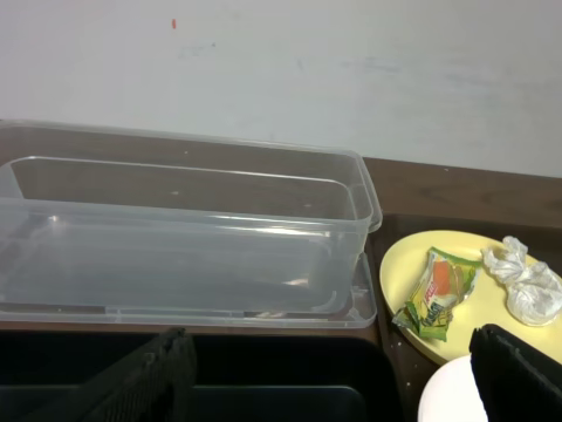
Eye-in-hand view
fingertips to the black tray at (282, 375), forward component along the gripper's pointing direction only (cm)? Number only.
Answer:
11.0
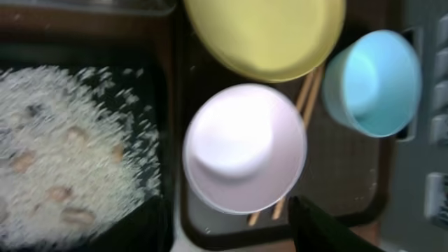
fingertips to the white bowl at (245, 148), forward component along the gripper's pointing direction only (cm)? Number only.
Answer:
14.6
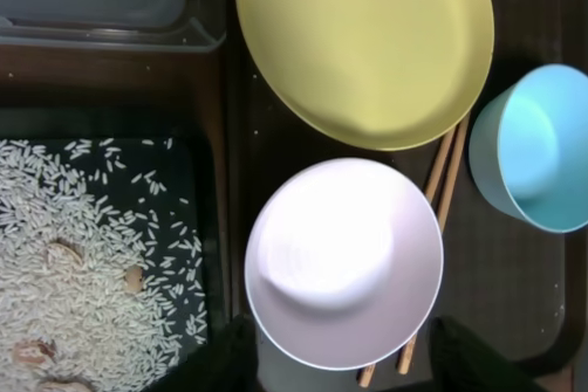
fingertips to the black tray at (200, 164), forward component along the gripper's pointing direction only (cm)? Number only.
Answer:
14.1
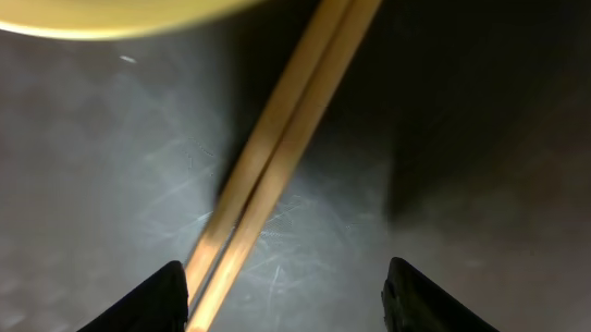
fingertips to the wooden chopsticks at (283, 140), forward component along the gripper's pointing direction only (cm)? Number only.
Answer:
2.6
